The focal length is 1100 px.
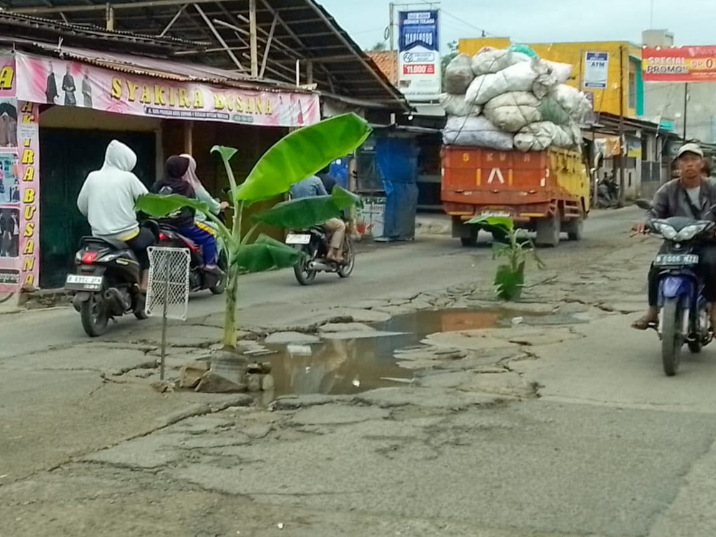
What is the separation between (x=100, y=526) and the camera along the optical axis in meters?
4.80

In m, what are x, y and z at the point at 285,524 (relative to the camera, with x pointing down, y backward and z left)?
(1.13, -4.83, 0.32)

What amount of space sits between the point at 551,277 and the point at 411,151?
8.38m

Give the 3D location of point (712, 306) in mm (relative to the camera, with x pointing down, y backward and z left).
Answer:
(299, -8680, -2789)

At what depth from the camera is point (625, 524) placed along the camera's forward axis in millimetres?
4839

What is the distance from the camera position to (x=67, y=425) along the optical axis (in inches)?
265

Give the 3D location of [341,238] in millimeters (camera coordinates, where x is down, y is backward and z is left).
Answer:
(-416, -15225, 230)

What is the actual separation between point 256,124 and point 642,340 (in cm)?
873

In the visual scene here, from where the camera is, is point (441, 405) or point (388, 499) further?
point (441, 405)

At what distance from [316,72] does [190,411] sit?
16.0 metres

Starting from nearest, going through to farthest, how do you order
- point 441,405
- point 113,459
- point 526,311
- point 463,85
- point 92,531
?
point 92,531, point 113,459, point 441,405, point 526,311, point 463,85

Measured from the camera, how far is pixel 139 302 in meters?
11.1

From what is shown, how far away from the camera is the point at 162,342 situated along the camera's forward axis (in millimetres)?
8251

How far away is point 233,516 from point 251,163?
15.8 meters

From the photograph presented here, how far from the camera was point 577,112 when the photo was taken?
22133 millimetres

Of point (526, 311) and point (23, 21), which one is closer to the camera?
point (526, 311)

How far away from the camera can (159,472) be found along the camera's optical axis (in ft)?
18.5

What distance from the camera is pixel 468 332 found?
10.6m

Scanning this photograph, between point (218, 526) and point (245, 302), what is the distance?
8304 mm

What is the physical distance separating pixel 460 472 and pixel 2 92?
843 centimetres

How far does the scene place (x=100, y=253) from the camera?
10355 millimetres

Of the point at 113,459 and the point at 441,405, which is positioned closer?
the point at 113,459

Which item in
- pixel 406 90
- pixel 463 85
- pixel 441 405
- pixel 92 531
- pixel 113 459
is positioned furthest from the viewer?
pixel 406 90
